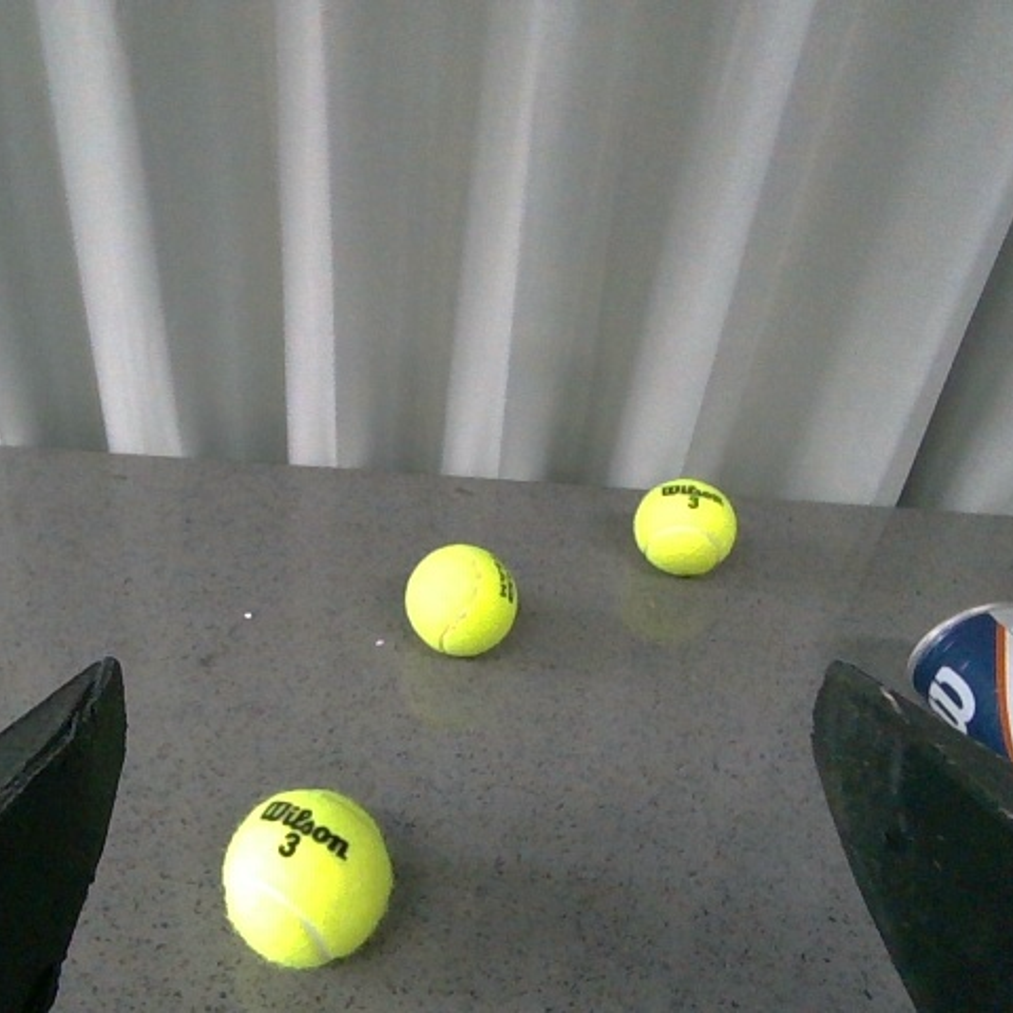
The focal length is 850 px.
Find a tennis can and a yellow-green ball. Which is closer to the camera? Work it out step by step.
Tennis can: pixel (984, 670), depth ≈ 41.0 cm
Yellow-green ball: pixel (309, 864), depth ≈ 31.7 cm
Depths: 31.7 < 41.0
Answer: yellow-green ball
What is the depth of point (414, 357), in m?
0.678
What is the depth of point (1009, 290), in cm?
62.1
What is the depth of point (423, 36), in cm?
55.0
